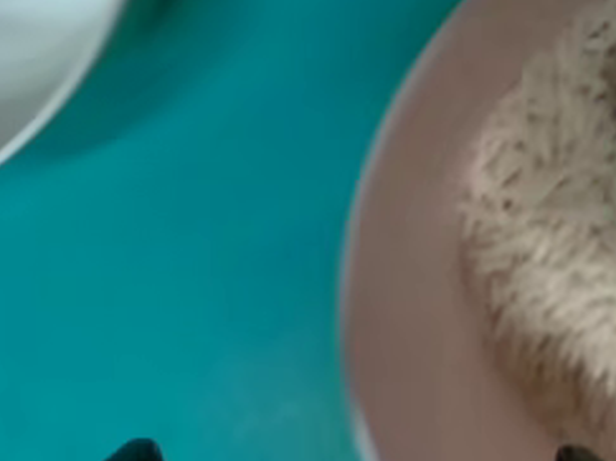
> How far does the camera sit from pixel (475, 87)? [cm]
About 12.0 centimetres
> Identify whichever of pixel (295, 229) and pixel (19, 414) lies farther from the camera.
Pixel (19, 414)
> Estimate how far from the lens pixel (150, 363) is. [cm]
About 17.8 centimetres
